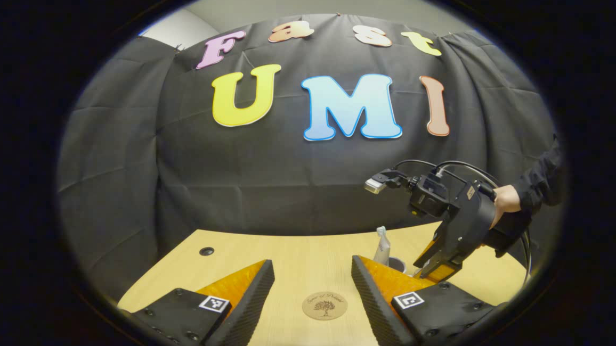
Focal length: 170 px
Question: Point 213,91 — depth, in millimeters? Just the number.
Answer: 643

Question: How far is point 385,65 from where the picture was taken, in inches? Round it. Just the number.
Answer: 23

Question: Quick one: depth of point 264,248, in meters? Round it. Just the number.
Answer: 0.53

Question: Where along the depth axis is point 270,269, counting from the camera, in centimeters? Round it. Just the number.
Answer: 12

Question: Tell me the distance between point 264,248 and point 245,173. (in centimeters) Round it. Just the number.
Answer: 35

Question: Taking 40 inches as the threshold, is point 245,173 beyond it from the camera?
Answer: No

